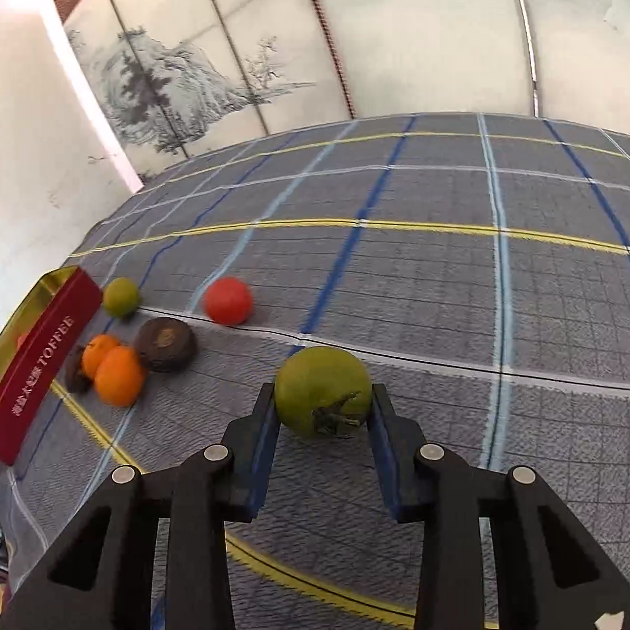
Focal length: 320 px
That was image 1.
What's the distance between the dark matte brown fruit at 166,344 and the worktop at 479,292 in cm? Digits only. 18.1
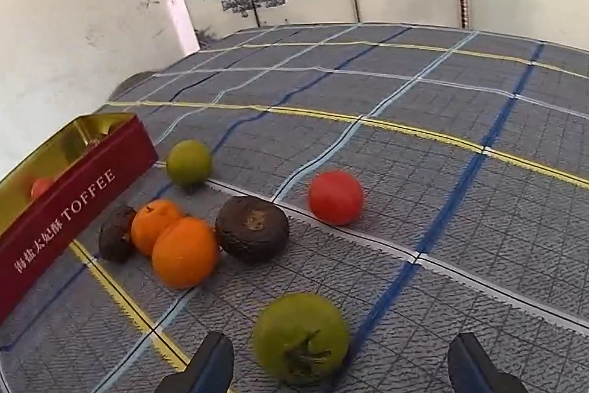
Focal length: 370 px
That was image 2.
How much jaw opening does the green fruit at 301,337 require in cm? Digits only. 3.7
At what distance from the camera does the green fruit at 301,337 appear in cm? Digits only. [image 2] 12.8
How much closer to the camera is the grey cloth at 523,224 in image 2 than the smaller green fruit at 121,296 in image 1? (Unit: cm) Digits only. 4.3
